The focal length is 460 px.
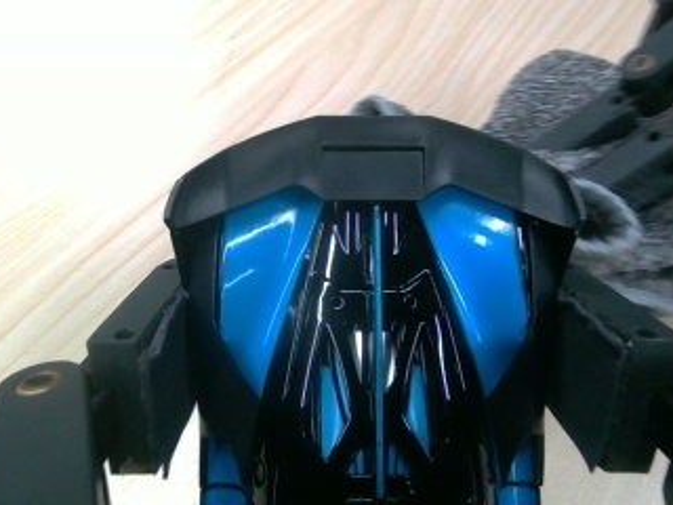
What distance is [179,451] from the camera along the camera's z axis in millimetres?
162

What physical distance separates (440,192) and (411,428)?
3.8 cm

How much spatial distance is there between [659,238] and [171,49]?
24.9cm

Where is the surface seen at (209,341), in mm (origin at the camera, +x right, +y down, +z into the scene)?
(-21, 15, 74)

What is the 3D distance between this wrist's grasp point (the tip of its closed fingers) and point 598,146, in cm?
8.0

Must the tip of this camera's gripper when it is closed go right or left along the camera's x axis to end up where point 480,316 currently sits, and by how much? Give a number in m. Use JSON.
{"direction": "right", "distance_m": 0.018}

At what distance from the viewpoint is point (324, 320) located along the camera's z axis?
7.5cm

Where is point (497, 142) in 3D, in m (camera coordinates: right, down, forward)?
(0.026, -0.018, 0.074)

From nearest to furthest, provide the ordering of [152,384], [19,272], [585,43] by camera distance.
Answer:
[152,384] < [19,272] < [585,43]

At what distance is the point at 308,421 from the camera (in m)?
0.073

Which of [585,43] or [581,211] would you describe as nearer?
[581,211]

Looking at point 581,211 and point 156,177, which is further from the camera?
point 156,177

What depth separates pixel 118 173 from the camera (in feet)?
0.702

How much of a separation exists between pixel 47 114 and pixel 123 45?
0.199 ft

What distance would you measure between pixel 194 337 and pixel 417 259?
39 mm

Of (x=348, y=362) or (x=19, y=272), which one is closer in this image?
(x=348, y=362)

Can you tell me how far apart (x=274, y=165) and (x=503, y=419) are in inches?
2.17

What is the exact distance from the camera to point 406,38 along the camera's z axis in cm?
27.4

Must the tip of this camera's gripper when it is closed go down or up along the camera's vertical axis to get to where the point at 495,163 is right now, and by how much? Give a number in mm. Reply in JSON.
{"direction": "up", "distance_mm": 22}

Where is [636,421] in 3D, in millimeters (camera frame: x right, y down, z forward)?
(42, 24, 65)

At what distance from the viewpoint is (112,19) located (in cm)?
26.3

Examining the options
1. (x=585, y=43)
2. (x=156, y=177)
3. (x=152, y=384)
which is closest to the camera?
(x=152, y=384)

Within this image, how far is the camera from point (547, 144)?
5.39 inches

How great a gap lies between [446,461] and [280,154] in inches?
2.22

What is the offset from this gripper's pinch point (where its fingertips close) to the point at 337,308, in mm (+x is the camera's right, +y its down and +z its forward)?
(-5, 2, -38)

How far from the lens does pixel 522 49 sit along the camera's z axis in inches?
10.92

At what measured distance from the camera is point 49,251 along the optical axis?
0.193 m
